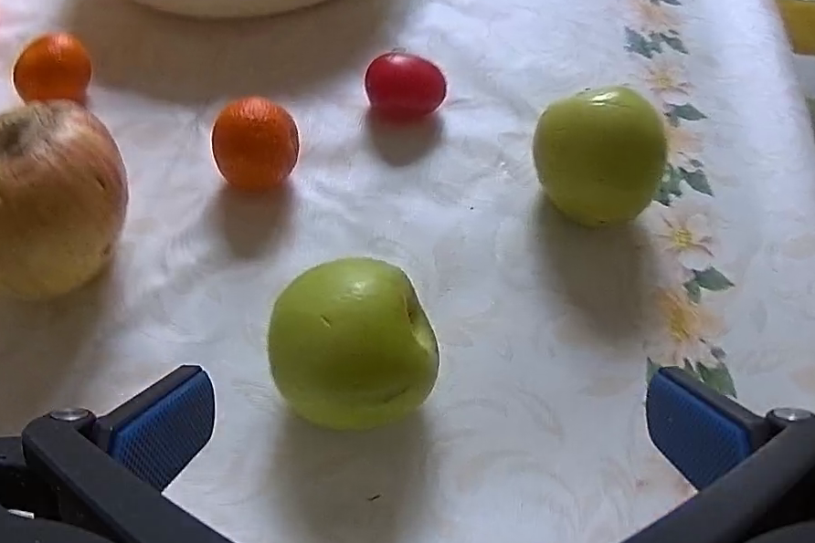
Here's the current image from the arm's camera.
### With the green apple at (352,340) as the reference, is the brownish apple at (32,196) down or up on screen?
Options: down | up
up

### Is the green apple at (352,340) sitting left or right of the brownish apple at (32,196) in the photo?
Options: left | right
right

### For grasp planning: is the width of the green apple at (352,340) less than 3.1 cm?
Options: Yes | No
No

